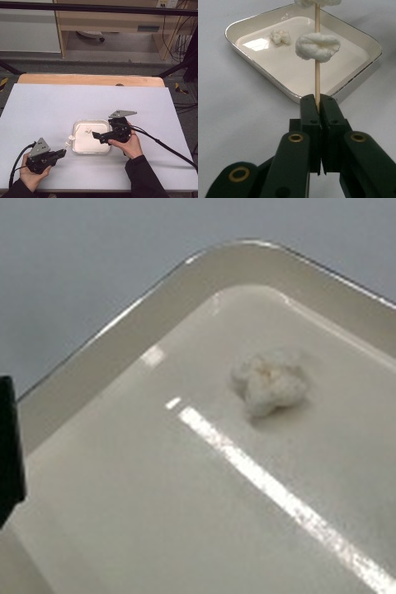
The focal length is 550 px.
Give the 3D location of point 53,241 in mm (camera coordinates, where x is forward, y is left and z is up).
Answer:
(276, 73, 78)

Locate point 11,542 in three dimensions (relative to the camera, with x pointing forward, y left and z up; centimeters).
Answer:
(18.6, 6.0, -4.8)

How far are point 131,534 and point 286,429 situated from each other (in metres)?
0.059

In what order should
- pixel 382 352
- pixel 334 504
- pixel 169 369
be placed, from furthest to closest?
pixel 169 369, pixel 382 352, pixel 334 504

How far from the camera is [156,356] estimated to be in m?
0.212

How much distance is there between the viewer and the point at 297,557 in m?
0.156

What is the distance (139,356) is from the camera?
8.39 inches

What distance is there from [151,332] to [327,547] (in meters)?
0.104

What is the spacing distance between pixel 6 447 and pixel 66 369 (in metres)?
0.116

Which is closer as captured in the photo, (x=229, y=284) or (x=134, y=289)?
(x=229, y=284)

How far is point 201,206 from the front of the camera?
0.258 meters

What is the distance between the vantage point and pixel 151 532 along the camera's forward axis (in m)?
0.173

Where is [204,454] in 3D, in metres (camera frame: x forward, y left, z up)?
(0.182, -0.002, -0.019)

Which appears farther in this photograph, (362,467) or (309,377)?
(309,377)

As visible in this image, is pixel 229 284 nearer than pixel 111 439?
No

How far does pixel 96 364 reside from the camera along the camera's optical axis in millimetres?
206

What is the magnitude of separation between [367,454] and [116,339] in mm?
100

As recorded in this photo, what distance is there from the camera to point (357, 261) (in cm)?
21.2

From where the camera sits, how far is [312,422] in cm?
17.7

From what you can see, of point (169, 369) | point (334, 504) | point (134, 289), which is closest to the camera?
point (334, 504)

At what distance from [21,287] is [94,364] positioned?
84 mm

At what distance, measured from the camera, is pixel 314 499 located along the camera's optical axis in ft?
0.536
